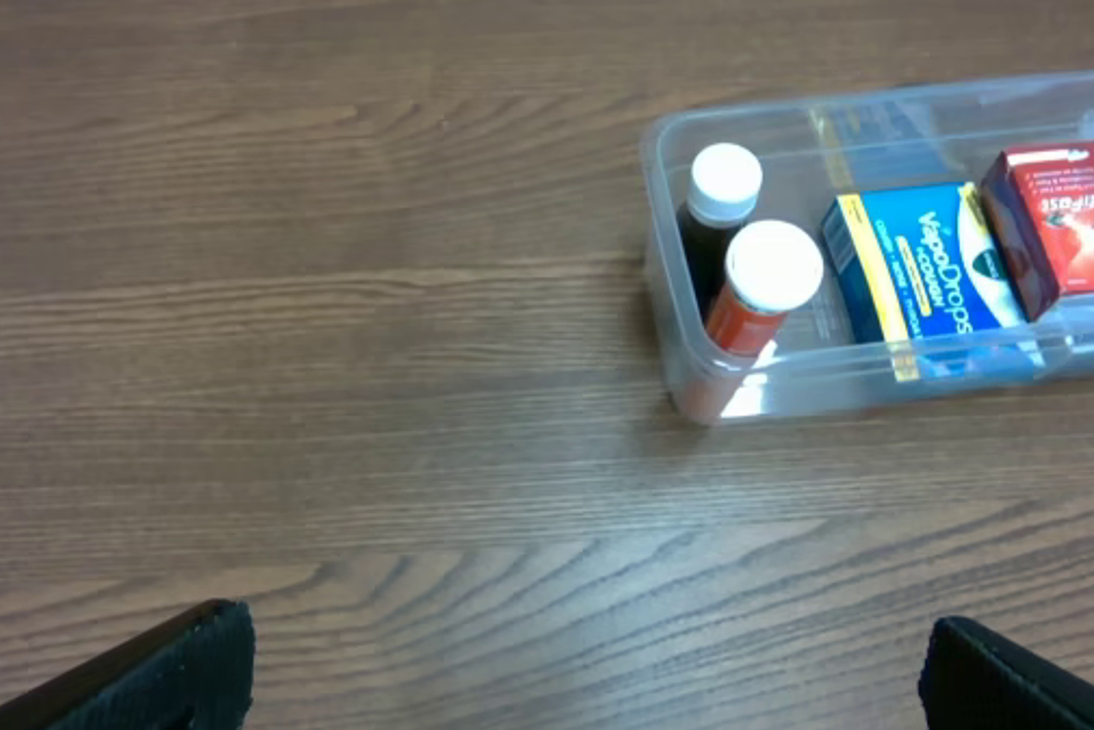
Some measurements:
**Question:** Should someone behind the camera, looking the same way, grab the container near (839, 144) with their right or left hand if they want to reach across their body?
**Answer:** left

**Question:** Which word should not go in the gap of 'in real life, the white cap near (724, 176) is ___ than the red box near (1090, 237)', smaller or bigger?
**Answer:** bigger

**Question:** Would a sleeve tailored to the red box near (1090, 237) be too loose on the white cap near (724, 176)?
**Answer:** yes

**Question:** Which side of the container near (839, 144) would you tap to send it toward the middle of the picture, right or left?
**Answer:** right

